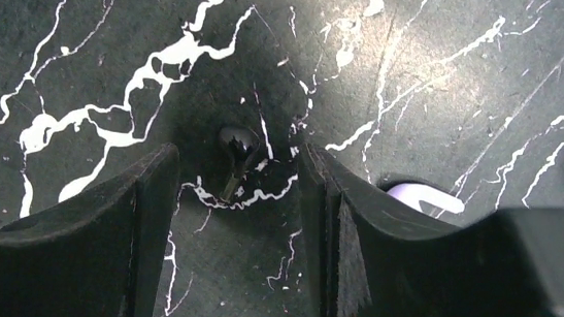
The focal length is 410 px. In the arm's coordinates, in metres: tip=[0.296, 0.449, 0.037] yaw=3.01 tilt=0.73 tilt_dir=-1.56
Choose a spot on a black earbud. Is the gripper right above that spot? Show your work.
Black earbud: at (235, 147)
Spot straight below the gripper: (243, 140)
Offset right in the picture ≈ -0.003 m
Offset up in the picture ≈ -0.003 m
Picture right, in the arm's axes = (cos(yaw), sin(yaw)) = (cos(3.01), sin(3.01)) = (-0.991, 0.131)
Picture up, in the arm's axes = (-sin(yaw), cos(yaw)) = (-0.131, -0.991)
Move = offset right · picture right + offset up · picture up = -0.003 · (-0.991, 0.131) + (-0.003) · (-0.131, -0.991) = (0.003, 0.003) m
Goal = tip + move = (0.296, 0.449) + (0.003, 0.003) = (0.299, 0.452) m
Length of the move = √(0.003² + 0.003²) = 0.004 m
Lined up (within 0.02 m)? 0.004 < 0.02, so yes
